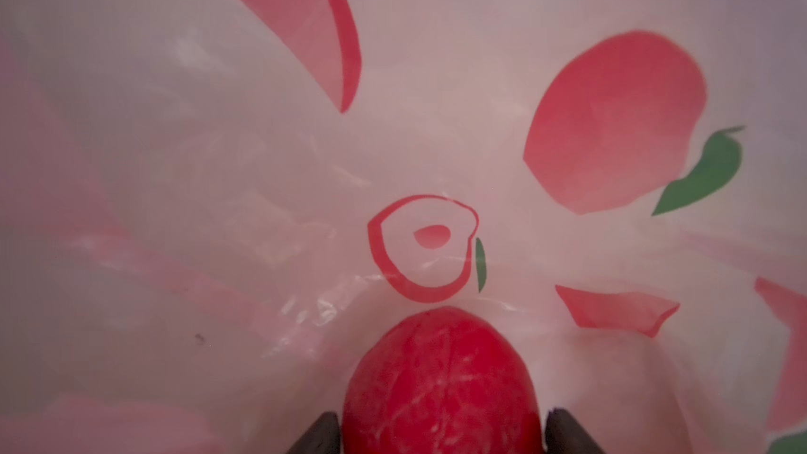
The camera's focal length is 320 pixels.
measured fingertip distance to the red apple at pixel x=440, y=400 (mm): 20
